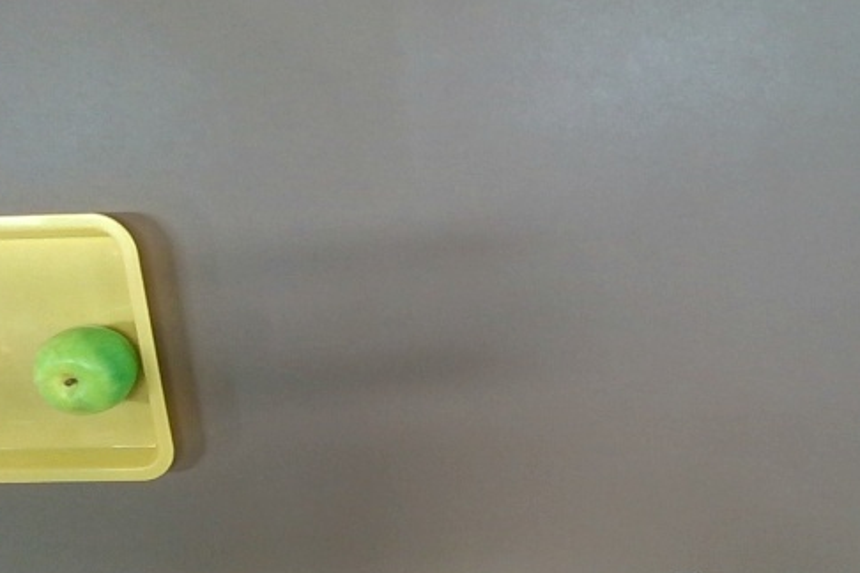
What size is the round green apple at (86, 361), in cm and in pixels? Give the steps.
Physical size: about 7.9 cm
Edges: (86, 326), (86, 412)
Size in the image = 412 - 326 = 86 px
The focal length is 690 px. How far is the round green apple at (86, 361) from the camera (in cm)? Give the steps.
Distance = focal length * physical size / size in the image = 690 * 7.9 / 86 = 63.4 cm
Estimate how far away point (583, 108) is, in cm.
59.1
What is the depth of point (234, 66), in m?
0.592
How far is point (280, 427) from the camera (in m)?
0.687
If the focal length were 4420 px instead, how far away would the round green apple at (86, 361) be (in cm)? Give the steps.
Distance = focal length * physical size / size in the image = 4420 * 7.9 / 86 = 406.0 cm
